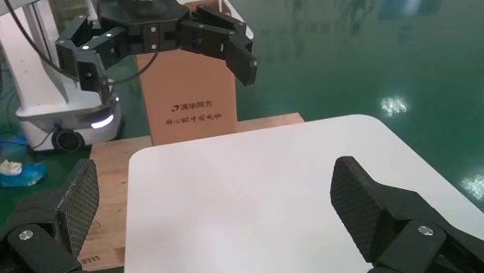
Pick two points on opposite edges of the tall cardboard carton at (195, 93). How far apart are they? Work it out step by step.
Physical size ≈ 32.1 cm
Edges: (144, 101), (235, 87)
Size in pixels = √((235 - 144)² + (101 - 87)²) = 92 px
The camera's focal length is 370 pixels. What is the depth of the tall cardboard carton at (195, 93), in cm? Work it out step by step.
Distance from the camera = focal length · physical size / size in pixels = 370 · 32.1 / 92 = 129.1 cm
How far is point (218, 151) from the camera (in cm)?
69.6
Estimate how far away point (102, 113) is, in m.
1.790
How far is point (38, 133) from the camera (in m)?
1.797
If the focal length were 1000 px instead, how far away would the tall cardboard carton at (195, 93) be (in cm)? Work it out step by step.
Distance from the camera = focal length · physical size / size in pixels = 1000 · 32.1 / 92 = 348.9 cm
